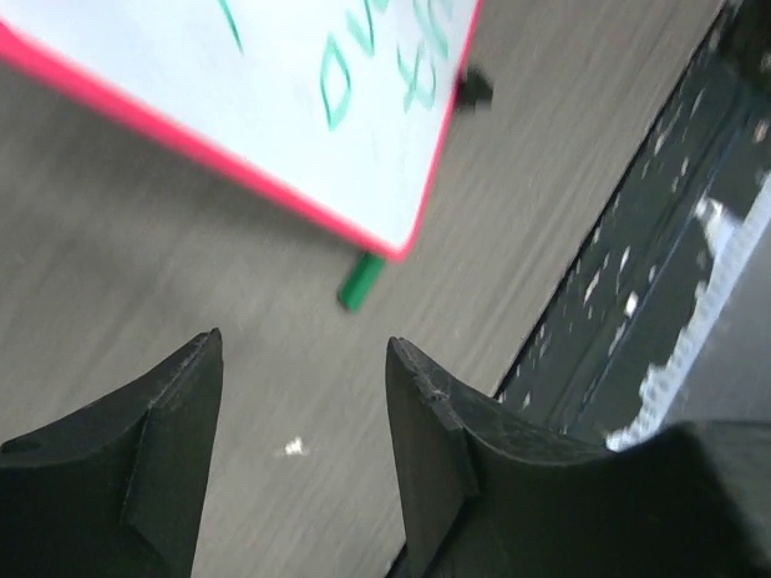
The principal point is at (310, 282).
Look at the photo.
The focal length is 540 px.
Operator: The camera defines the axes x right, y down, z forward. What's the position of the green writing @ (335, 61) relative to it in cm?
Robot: 1.0, -8.7, 21.1
